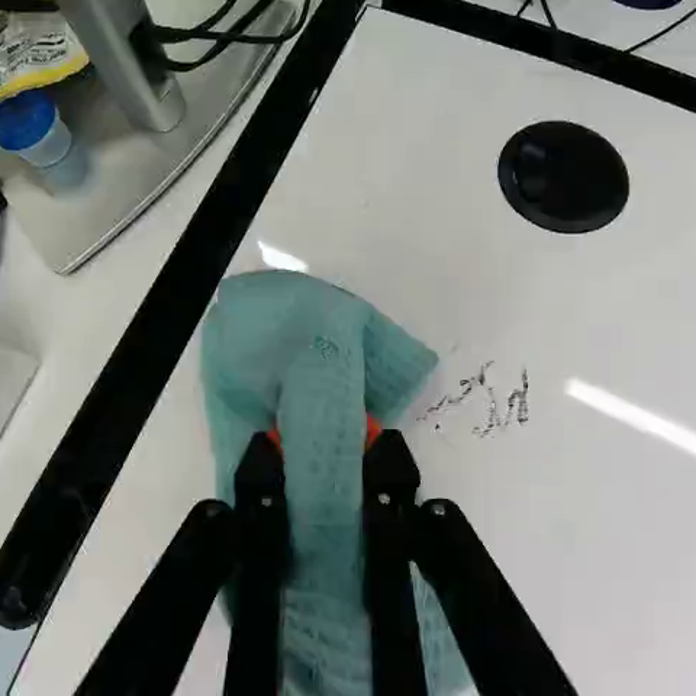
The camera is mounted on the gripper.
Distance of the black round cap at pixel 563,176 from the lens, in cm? 23.5 cm.
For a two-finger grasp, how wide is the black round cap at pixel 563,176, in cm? 9.1 cm.
